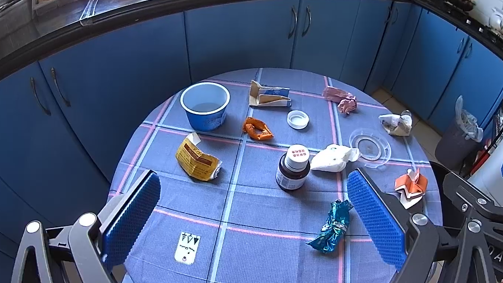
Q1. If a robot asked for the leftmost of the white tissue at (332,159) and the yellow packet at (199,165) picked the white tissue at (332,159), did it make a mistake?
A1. yes

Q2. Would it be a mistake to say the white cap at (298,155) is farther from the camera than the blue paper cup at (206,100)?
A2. yes

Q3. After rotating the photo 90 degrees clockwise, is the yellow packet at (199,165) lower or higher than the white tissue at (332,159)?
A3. higher

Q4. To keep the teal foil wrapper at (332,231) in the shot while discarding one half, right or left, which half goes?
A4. left

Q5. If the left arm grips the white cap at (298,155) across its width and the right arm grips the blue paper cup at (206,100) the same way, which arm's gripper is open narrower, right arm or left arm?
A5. left arm

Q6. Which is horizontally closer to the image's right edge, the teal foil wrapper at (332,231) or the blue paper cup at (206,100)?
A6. the teal foil wrapper

